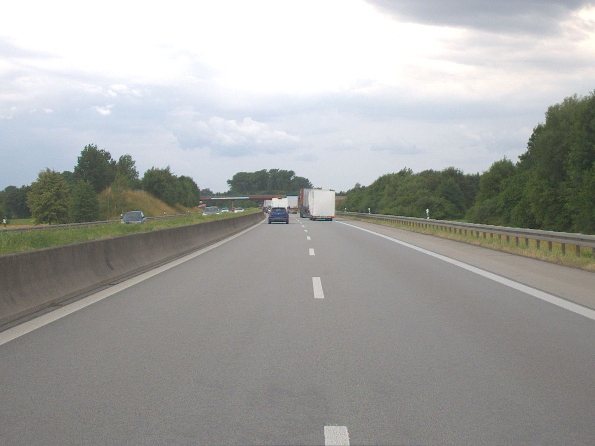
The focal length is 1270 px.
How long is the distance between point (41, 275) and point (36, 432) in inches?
393

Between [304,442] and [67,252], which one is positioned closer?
[304,442]

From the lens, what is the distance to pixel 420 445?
318 inches

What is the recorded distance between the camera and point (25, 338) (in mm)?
14335

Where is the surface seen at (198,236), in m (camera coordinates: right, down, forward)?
(-3.28, 0.46, 42.46)

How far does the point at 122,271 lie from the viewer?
2511cm

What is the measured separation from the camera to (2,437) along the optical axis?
829 cm

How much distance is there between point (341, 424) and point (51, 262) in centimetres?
1098

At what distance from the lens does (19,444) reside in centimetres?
820

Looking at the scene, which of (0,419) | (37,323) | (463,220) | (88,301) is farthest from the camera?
(463,220)

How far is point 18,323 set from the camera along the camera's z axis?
1597 cm

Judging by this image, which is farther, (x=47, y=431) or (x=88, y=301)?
(x=88, y=301)

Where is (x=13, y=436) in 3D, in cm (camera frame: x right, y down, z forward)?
(-184, 138, 831)

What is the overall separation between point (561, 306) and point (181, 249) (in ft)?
61.0

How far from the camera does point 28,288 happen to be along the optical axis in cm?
1744

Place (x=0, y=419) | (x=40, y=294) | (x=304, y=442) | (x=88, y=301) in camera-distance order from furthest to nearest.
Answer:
(x=88, y=301) > (x=40, y=294) > (x=0, y=419) > (x=304, y=442)

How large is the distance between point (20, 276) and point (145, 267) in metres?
11.0

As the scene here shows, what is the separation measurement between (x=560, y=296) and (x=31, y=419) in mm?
13414

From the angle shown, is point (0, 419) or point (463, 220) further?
point (463, 220)

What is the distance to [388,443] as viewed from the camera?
8.18m

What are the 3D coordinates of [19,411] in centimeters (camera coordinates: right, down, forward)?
(-204, 137, 937)

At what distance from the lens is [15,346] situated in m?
13.5

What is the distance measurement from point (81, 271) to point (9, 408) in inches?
465
